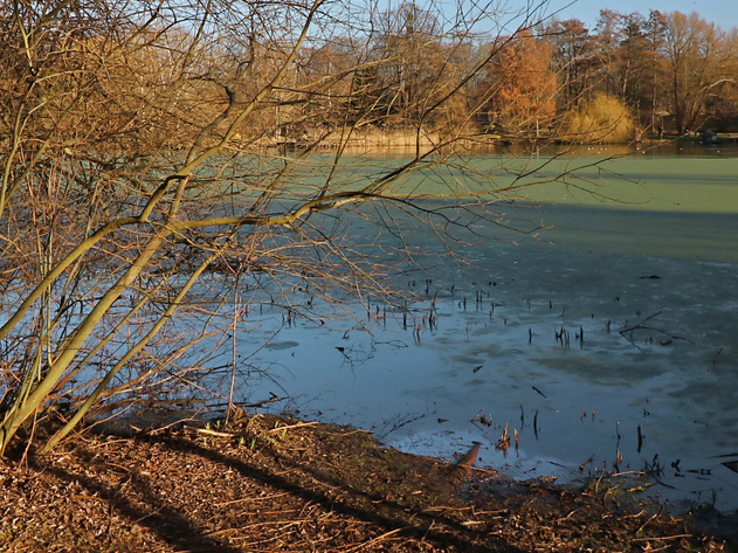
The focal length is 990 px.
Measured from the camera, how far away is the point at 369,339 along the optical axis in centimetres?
830

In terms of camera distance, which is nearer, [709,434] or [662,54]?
[709,434]

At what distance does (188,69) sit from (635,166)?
22.3 metres

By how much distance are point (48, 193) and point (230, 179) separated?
71 centimetres

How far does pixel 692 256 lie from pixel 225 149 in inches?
354

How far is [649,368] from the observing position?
7072mm

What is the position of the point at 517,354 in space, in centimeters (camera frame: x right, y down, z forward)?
(115, 59, 760)

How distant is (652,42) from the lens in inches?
307

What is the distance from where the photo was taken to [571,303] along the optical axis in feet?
30.6

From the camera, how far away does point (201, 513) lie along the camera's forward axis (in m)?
3.95

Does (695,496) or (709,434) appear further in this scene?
(709,434)

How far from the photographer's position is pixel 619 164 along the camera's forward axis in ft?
81.0

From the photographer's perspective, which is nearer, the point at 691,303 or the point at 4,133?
the point at 4,133

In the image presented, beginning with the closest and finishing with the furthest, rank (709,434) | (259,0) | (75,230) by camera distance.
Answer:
(259,0) → (75,230) → (709,434)

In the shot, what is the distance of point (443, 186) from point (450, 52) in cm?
68

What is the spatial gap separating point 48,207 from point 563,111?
208cm

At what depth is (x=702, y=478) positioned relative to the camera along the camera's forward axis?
5.00 metres

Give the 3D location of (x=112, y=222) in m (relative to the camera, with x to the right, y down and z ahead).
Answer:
(-0.94, -0.21, 3.81)

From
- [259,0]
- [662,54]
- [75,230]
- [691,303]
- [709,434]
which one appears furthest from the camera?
[662,54]

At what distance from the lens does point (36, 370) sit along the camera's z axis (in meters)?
4.24

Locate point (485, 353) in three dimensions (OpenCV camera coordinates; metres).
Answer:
(0.91, 0.58, 7.67)

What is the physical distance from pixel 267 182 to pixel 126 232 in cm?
69

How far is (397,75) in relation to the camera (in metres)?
3.86
